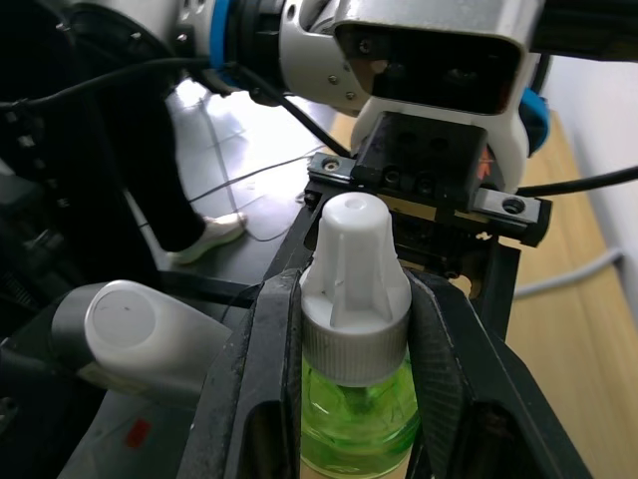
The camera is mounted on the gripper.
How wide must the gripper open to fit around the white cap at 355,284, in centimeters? Around 2.4 centimeters.
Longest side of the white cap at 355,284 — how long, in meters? Around 0.044 meters.
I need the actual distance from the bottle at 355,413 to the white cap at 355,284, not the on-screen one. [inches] Around 1.8 inches.
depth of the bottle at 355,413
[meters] Around 0.105 meters.
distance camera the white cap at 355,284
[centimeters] Around 8.1 centimeters.
